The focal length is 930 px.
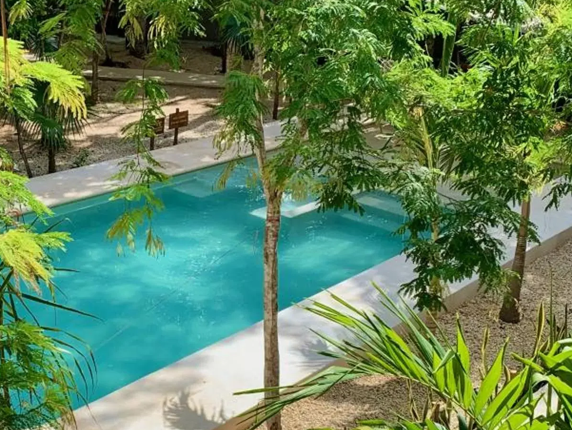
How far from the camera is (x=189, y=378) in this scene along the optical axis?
695 centimetres

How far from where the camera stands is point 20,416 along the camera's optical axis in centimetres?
375

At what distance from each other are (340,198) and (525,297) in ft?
12.8

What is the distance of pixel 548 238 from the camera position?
411 inches

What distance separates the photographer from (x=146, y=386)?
6792 mm

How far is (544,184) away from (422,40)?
2055mm

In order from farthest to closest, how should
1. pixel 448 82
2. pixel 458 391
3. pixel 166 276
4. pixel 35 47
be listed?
pixel 35 47
pixel 166 276
pixel 448 82
pixel 458 391

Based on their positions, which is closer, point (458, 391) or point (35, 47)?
point (458, 391)

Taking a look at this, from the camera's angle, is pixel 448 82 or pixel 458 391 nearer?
pixel 458 391

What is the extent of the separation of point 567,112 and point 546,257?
4.07 meters

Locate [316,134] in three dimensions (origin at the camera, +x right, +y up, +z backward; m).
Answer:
(0.16, 0.45, -5.36)

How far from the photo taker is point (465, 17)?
5751mm

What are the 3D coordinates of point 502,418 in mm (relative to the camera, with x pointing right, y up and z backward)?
(600, -574, -2657)

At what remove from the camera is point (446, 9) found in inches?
226

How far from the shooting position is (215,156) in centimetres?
1257

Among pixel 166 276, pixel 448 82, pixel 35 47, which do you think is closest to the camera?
pixel 448 82

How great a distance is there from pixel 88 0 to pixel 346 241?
22.2ft

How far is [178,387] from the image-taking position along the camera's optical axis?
6.81 metres

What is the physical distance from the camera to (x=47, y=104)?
10924 mm

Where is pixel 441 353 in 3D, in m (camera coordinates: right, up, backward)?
(0.46, -0.42, -2.84)

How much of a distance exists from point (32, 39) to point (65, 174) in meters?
2.38

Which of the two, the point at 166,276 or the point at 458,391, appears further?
the point at 166,276

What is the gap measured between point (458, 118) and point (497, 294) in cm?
366
